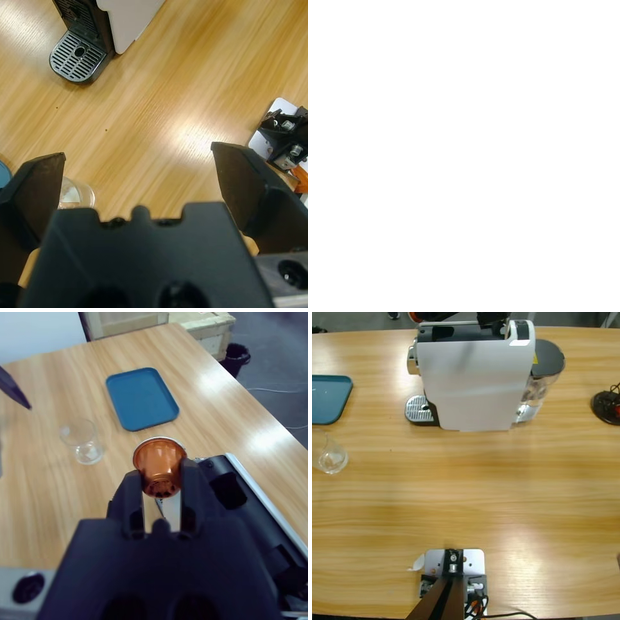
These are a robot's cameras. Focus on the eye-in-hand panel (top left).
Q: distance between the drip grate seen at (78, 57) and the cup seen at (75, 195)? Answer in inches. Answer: 9.2 in
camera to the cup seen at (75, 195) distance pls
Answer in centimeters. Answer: 31.0 cm
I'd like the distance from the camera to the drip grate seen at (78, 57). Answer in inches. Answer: 12.7 in
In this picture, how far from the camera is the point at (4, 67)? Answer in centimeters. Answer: 33.7 cm
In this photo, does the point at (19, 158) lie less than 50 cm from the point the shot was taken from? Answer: Yes
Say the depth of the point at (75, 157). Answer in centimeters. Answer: 32.0 cm
